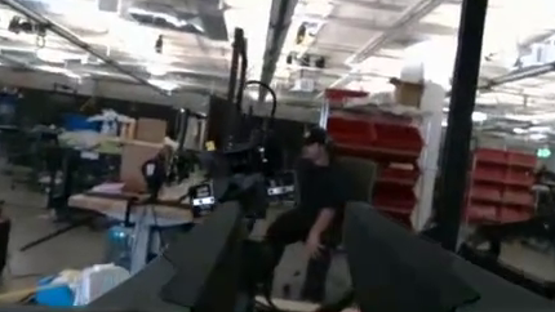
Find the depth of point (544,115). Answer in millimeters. Somewhere near 4718mm.
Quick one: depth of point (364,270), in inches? Point (364,270) sits about 3.7in away.
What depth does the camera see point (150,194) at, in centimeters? Estimated at 220.0cm.
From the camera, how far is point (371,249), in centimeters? Looks like 8.8cm.
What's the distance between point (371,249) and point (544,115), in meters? The distance is about 5.491m.
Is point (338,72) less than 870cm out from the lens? Yep
